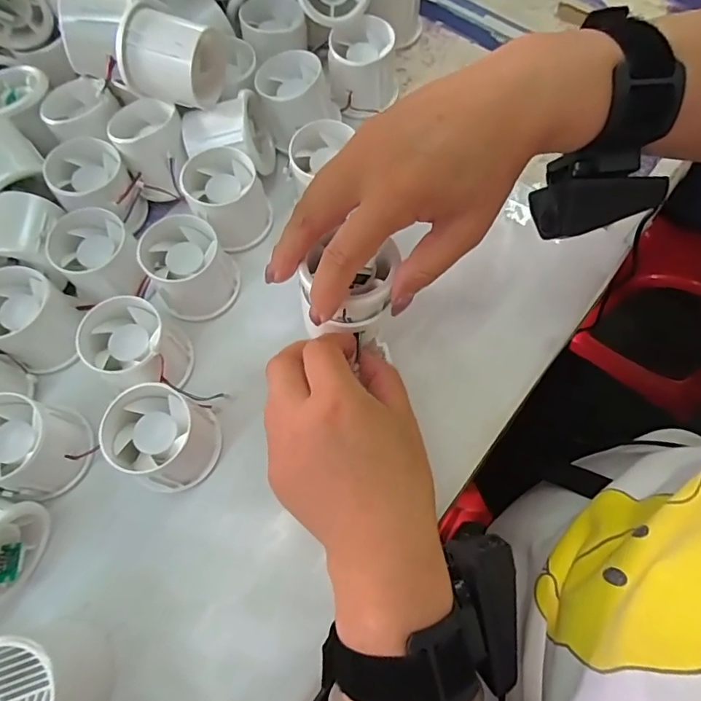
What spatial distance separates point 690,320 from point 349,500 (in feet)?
4.261

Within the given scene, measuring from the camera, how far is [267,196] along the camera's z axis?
38.5 cm

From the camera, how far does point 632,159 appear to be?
0.842 ft

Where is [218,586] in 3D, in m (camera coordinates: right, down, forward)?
(-0.076, 0.136, 0.287)

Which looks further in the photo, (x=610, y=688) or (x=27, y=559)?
(x=27, y=559)

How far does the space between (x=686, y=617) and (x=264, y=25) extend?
469 mm

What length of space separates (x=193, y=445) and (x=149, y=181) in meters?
0.194

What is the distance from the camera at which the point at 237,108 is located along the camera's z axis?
351 millimetres

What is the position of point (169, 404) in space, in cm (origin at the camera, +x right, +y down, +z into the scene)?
(-10.6, 3.2, 29.3)

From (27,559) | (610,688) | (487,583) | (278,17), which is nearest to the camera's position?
(610,688)

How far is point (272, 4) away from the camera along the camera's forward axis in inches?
15.64

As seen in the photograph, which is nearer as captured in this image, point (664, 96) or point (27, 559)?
point (664, 96)

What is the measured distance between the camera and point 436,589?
0.223 meters

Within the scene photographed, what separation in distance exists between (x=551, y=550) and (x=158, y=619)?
0.811 feet

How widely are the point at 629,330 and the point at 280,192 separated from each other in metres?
1.191

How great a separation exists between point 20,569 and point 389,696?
21.6cm

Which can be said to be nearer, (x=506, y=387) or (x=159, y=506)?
(x=159, y=506)

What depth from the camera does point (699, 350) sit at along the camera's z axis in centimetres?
125.1

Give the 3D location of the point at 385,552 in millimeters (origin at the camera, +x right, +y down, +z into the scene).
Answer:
(15, 89, 220)

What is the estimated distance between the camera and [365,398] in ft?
0.784

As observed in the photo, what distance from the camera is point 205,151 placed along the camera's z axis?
346 mm

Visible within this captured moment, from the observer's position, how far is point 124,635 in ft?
0.916

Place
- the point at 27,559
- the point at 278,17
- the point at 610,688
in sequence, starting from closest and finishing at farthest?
the point at 610,688 < the point at 27,559 < the point at 278,17
